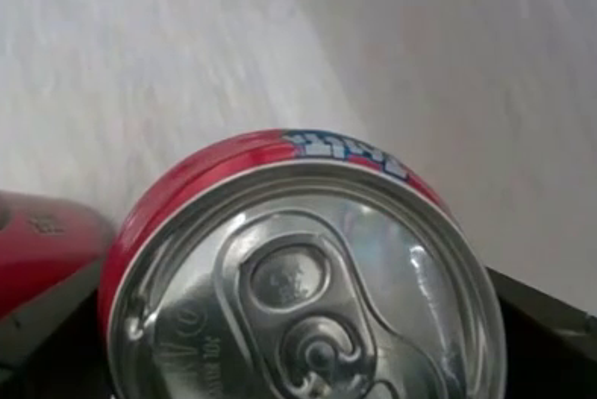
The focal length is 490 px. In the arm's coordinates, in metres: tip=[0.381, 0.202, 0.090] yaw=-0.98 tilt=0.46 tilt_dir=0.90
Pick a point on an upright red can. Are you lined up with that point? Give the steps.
Upright red can: pixel (308, 323)
Spot straight below the gripper: (292, 274)
Offset right in the image ≈ 0.004 m
Offset up in the image ≈ -0.004 m
Image right, in the arm's axes = (cos(yaw), sin(yaw)) = (cos(-0.98), sin(-0.98)) = (0.557, -0.830)
Image up, in the arm's axes = (-sin(yaw), cos(yaw)) = (0.830, 0.557)
Move = offset right * image right + offset up * image up = 0.004 * (0.557, -0.830) + (-0.004) * (0.830, 0.557) = (-0.001, -0.006) m
Target = tip + move = (0.381, 0.202) + (-0.001, -0.006) = (0.380, 0.196) m
Length of the move = sqrt((-0.001)^2 + (-0.006)^2) = 0.006 m
Lined up (within 0.02 m)? 0.006 < 0.02, so yes
